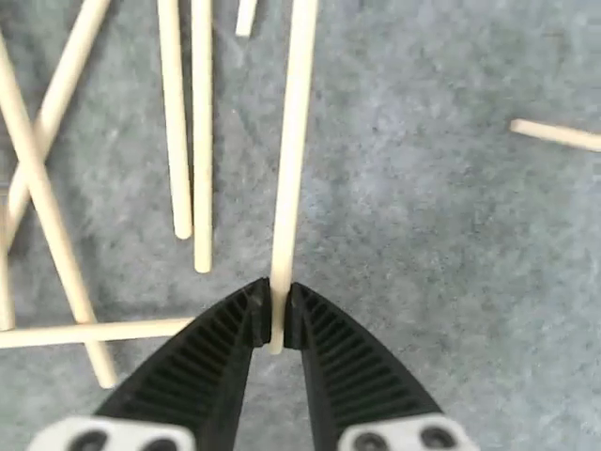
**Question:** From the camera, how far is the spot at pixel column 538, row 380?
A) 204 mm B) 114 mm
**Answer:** A

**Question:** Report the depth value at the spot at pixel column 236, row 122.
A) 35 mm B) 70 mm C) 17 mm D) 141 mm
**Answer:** D

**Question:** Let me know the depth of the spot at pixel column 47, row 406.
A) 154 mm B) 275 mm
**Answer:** A

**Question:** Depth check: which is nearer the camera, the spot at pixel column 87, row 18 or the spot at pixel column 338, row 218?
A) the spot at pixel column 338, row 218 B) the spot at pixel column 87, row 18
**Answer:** B

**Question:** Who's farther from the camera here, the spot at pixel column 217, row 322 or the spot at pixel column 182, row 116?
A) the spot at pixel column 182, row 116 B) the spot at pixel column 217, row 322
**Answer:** A

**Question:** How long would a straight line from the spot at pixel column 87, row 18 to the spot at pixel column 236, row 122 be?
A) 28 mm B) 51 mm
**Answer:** B

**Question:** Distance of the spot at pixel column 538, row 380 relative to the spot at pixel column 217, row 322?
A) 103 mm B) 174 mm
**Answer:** B

